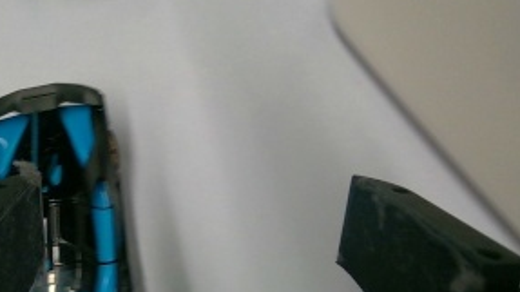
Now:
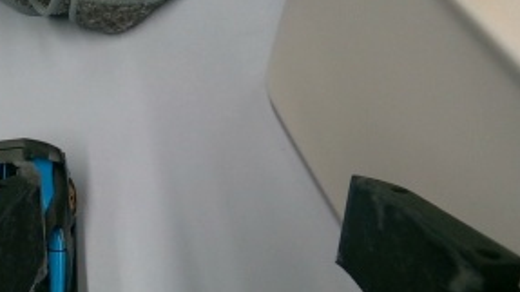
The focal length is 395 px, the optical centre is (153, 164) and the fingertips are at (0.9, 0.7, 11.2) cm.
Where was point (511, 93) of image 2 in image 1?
out of view
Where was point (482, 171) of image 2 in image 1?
out of view
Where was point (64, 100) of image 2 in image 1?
[95, 49]
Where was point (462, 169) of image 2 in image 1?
out of view
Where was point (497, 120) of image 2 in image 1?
out of view
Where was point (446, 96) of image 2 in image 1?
out of view
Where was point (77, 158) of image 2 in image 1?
[116, 105]
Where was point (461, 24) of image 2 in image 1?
out of view
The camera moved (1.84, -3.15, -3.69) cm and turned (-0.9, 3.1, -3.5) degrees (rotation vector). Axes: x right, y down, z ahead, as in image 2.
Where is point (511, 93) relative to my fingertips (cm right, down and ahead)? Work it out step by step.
In image 1: out of view, so can't triangulate
Depth ≈ 11.0 cm
Right of the camera = (x − centre x) × depth / focal length = (511 − 153) × 11.0 / 395 = 10.0 cm
Down from the camera = (y − centre y) × depth / focal length = (93 − 164) × 11.0 / 395 = -2.0 cm
Offset = (right, down, depth) − fingertips = (10.0, -2.0, 11.0) − (0.9, 0.7, 11.2) = (9.1, -2.7, -0.2) cm
Is that point where the fingertips would close? no
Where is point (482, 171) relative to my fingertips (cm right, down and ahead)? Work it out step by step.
In image 1: out of view, so can't triangulate
Depth ≈ 12.7 cm
Right of the camera = (x − centre x) × depth / focal length = (482 − 153) × 12.7 / 395 = 10.6 cm
Down from the camera = (y − centre y) × depth / focal length = (171 − 164) × 12.7 / 395 = 0.2 cm
Offset = (right, down, depth) − fingertips = (10.6, 0.2, 12.7) − (0.9, 0.7, 11.2) = (9.7, -0.5, 1.5) cm
Is that point where the fingertips would close? no
